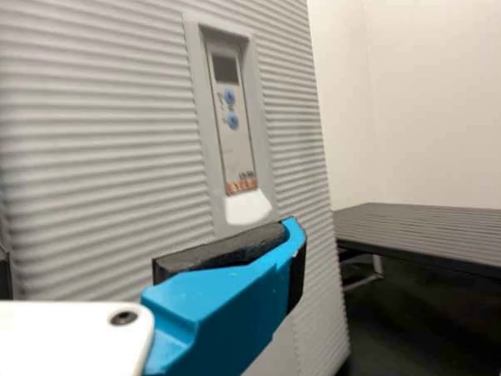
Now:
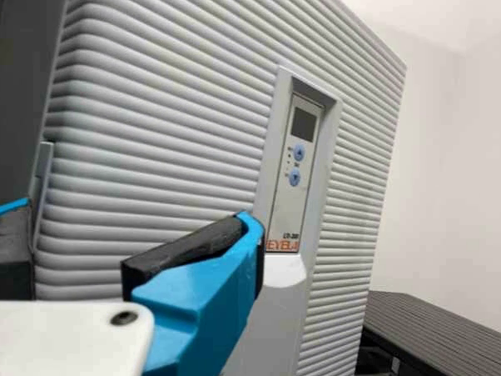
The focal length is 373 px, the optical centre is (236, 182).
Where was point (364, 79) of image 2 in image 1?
[268, 11]
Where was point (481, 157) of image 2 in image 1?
[400, 60]
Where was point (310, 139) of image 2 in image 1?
[236, 81]
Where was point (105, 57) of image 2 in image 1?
[9, 51]
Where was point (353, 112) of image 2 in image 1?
[268, 45]
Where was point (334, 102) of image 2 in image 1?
[247, 39]
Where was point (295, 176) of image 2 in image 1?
[233, 119]
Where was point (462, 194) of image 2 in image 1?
[393, 100]
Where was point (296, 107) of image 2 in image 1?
[213, 54]
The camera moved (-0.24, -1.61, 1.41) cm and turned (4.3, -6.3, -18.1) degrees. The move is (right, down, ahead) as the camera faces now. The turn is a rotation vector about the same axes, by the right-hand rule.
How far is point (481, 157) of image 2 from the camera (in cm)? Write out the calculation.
In image 1: (400, 60)
Lens distortion: small
With the camera's turn undone = (400, 60) rotated by (-4.3, 6.3, 18.1) degrees = (475, 149)
Shift in y = 149 - 157 = -8 px, too small to triangulate
Depth by eye ≈ 83.9 cm
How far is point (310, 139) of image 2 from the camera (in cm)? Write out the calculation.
In image 1: (236, 81)
Lens distortion: small
With the camera's turn undone = (236, 81) rotated by (-4.3, 6.3, 18.1) degrees = (303, 121)
Shift in y = 121 - 139 = -18 px
Pixels from centre = 121 - 182 = -61 px
Depth = (focal length × move down - pixels from centre × move ahead) / shift = (373 × (-1.61) - (-61) × 1.41) / (-18) = (-600.53 - (-86.01)) / (-18) = -514.52 / (-18) = 28.6 cm
